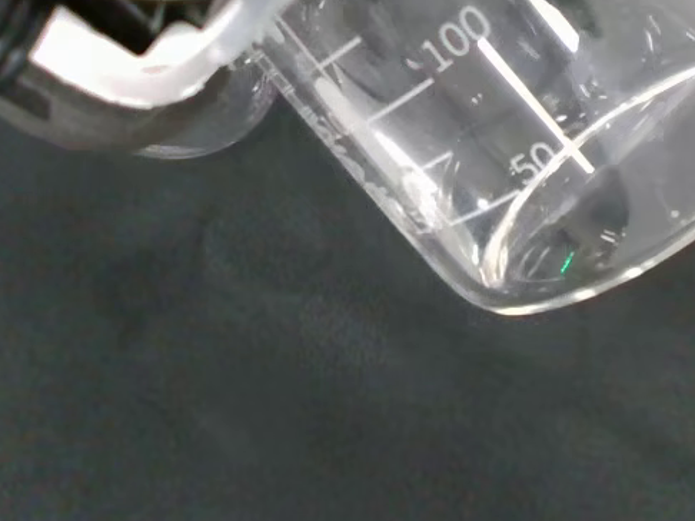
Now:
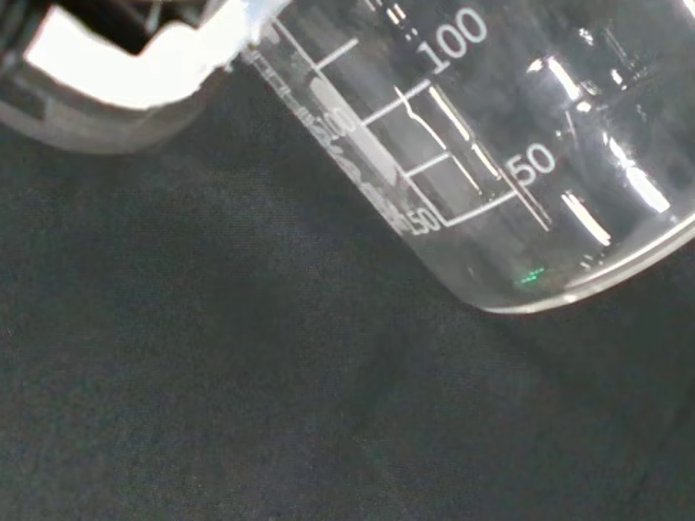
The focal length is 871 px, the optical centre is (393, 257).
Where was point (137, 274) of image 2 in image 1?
[207, 406]
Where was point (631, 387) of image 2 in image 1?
out of view
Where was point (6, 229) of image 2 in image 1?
[64, 370]
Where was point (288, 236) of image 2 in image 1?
[374, 349]
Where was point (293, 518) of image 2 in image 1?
out of view
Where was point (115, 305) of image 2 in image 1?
[184, 445]
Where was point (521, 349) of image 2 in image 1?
out of view
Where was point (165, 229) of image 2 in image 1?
[234, 354]
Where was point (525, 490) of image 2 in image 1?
out of view
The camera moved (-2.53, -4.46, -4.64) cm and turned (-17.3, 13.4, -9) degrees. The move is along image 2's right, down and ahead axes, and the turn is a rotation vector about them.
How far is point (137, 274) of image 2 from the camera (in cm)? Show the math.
Match in image 1: (207, 406)
Lens distortion: small
Without the rotation = (207, 406) rotated by (17.3, -13.4, 9) degrees = (-24, 91)
Shift in y = 91 − 274 = -183 px
Pixels from centre = 91 − 257 = -166 px
Depth = (focal length × move down − pixels from centre × move ahead) ÷ shift = (871 × (-4.46) − (-166) × (-4.64)) ÷ (-183) = (-3884.66 − 770.24) ÷ (-183) = -4654.9 ÷ (-183) = 25.4 cm
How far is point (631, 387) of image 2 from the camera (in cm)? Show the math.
Match in image 1: out of view, so can't triangulate
Depth ≈ 33.5 cm
